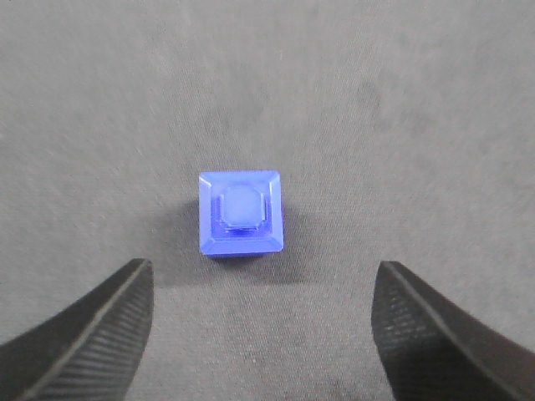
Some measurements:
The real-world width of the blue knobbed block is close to 45mm.
